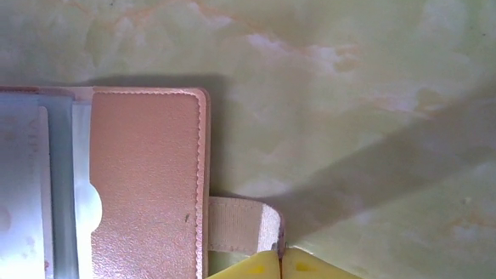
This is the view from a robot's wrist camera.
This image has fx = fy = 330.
One statement says the card holder at [131, 208] is right of the image centre; another says it is left. Which should be accepted, the first or the second?
Answer:
The second.
If a spotlight crossed the photo starting at the right edge, would it light the card holder at [131, 208] before or after lighting the centre?
Answer:
After.
